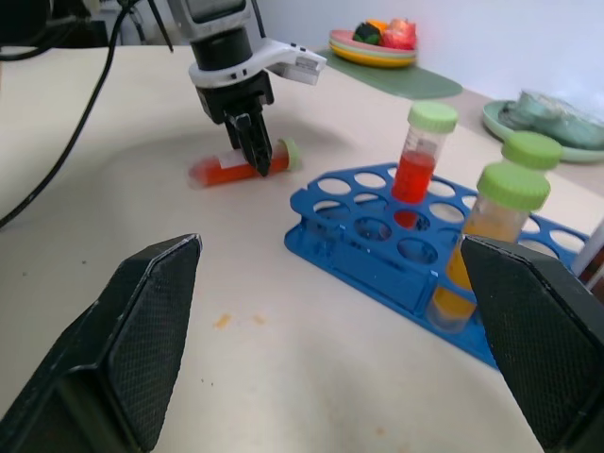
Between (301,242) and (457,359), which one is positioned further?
(301,242)

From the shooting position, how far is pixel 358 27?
2.544ft

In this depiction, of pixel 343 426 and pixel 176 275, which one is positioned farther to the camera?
pixel 343 426

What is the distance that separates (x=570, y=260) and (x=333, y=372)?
187 millimetres

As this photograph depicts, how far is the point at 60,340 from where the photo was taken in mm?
58

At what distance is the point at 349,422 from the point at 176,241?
0.17 metres

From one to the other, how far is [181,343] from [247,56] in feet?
0.92

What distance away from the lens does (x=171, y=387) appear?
77 millimetres

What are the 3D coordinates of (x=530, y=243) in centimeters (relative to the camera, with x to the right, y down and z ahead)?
(17.2, 1.1, 27.4)

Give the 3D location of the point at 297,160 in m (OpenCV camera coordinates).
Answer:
(-0.001, -0.075, 0.419)

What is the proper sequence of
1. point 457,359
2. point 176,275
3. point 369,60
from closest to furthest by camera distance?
point 176,275
point 457,359
point 369,60

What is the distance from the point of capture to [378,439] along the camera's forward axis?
19.9 centimetres

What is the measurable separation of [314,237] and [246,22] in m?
0.18

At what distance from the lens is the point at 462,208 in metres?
0.30

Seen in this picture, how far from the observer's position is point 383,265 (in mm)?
252

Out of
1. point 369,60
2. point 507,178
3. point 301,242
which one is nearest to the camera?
point 507,178

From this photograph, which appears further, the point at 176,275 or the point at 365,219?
the point at 365,219

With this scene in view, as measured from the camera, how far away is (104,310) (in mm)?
62

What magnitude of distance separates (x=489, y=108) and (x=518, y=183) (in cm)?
50.1

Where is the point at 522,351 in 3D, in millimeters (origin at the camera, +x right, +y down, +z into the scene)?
(45, 25, 74)

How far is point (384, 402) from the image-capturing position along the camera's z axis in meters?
0.22

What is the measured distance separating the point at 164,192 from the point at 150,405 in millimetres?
307

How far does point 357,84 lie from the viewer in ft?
2.26
